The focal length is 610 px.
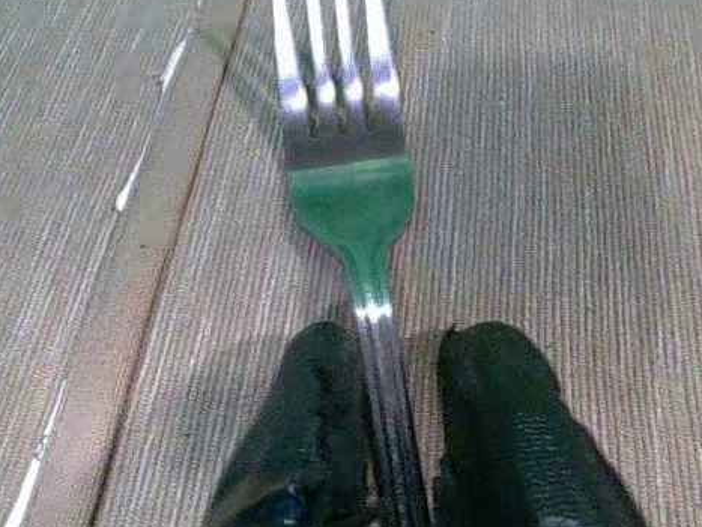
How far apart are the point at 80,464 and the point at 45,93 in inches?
3.29

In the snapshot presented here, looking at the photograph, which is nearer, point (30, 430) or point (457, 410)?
point (457, 410)

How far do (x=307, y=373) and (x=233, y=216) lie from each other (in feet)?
0.15

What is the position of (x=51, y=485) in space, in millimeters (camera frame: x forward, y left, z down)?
(98, 49, 36)

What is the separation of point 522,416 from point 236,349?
2.15 inches

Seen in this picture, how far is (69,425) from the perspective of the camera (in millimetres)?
103

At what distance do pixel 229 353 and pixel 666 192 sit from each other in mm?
88

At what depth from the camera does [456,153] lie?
0.12 meters

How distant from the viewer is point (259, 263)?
11.5 cm

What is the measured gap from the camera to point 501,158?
123mm

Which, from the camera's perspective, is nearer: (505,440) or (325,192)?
(505,440)

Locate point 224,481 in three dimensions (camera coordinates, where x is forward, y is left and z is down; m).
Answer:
(0.075, 0.016, 0.027)

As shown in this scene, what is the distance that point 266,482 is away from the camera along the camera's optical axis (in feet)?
0.22

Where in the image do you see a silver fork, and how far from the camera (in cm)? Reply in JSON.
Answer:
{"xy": [340, 159], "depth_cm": 12.1}

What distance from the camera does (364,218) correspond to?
115mm

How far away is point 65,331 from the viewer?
0.11 metres

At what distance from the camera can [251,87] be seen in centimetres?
13.5

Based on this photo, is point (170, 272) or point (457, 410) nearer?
point (457, 410)
